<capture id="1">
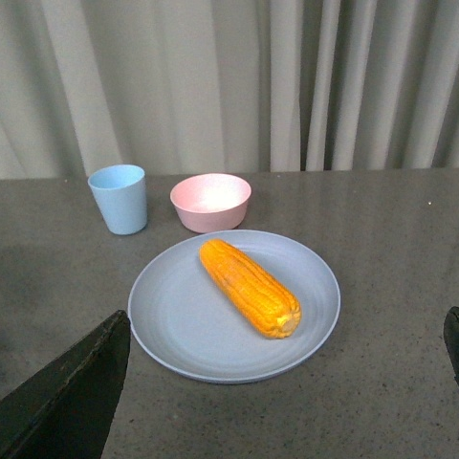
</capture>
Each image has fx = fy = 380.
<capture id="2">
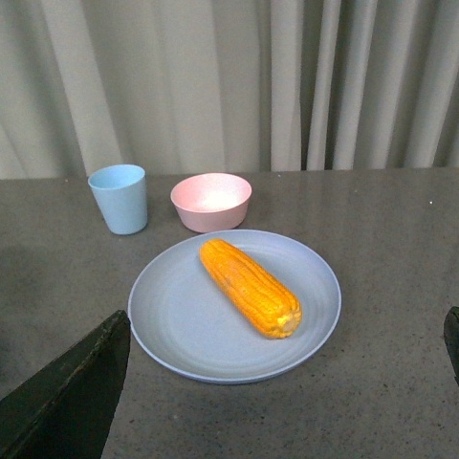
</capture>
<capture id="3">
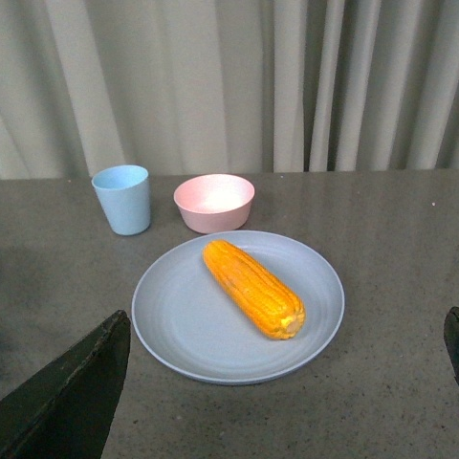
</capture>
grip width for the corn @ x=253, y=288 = 1.9 in.
